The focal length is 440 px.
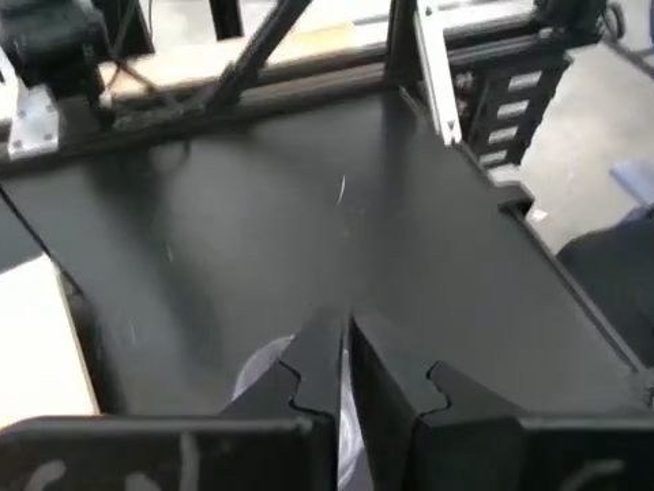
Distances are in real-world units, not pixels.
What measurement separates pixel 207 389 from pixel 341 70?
41.8cm

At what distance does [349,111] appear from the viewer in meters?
0.523

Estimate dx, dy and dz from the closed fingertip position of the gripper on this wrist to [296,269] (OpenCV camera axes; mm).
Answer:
(-32, 1, 276)

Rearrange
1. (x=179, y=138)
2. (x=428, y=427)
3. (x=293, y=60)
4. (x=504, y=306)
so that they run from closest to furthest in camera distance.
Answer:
(x=428, y=427) < (x=504, y=306) < (x=179, y=138) < (x=293, y=60)

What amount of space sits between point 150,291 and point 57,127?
0.238 meters

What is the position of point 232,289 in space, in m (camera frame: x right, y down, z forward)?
(-0.081, 0.038, 0.372)

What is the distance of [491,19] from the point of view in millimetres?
624

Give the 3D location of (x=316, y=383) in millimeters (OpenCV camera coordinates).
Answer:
(-2, 21, 66)

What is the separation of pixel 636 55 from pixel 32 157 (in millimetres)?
2643

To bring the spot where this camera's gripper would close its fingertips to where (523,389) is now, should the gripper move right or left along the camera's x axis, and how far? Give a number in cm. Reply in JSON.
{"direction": "right", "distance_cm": 13.7}

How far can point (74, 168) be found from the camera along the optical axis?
46.5 centimetres

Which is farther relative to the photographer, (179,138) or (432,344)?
(179,138)

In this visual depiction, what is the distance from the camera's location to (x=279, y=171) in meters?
0.461

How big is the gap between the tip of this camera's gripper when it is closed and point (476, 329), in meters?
0.270

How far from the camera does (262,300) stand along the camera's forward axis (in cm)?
36.6

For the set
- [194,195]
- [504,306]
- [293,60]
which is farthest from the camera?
[293,60]

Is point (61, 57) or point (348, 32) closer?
point (61, 57)

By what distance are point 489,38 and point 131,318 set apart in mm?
555

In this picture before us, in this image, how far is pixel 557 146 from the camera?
1.802 metres

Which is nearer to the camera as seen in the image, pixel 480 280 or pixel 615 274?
pixel 480 280

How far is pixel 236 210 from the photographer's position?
427 mm

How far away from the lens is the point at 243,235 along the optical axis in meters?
0.409

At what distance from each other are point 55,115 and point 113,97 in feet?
0.234

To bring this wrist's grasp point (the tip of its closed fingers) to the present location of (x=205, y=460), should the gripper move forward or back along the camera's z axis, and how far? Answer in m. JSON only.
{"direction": "back", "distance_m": 0.077}

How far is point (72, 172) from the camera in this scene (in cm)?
46.2

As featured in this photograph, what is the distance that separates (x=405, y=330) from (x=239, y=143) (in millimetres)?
277

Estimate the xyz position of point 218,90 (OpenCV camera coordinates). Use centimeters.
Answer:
(-12.4, -17.6, 49.6)
